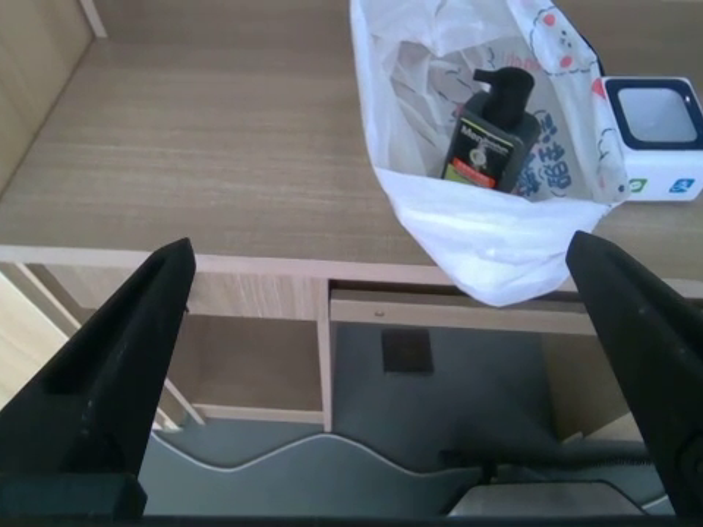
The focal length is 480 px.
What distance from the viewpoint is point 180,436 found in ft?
3.293

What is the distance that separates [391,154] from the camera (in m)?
0.380

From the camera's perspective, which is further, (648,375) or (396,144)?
(396,144)

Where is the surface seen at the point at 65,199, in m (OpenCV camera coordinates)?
(-0.271, -0.060, 0.445)

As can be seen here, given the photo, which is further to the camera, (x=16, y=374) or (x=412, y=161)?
(x=16, y=374)

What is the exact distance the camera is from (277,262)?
42.5cm

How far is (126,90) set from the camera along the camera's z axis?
542 mm

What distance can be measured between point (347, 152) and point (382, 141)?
0.438 ft

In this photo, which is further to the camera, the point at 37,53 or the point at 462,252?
the point at 37,53

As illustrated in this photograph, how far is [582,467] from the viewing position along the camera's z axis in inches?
40.07

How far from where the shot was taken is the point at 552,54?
0.473 m

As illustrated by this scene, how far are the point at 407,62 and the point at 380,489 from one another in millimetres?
808

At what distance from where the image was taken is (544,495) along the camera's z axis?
822 mm

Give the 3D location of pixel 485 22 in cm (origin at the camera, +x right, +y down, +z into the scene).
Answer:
(14.2, -25.6, 52.2)

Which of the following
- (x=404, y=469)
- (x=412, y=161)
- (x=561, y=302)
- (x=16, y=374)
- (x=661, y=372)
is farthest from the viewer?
(x=404, y=469)

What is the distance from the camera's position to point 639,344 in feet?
0.328

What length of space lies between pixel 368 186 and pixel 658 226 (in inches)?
11.06

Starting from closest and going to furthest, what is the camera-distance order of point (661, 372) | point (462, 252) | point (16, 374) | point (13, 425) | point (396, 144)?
1. point (13, 425)
2. point (661, 372)
3. point (462, 252)
4. point (396, 144)
5. point (16, 374)

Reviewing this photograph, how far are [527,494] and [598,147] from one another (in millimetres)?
634

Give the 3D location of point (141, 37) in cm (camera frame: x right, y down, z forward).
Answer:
(-26.7, -28.7, 60.3)

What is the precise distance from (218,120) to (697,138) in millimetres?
469

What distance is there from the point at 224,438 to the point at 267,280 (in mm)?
664

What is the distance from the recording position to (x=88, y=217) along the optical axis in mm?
435
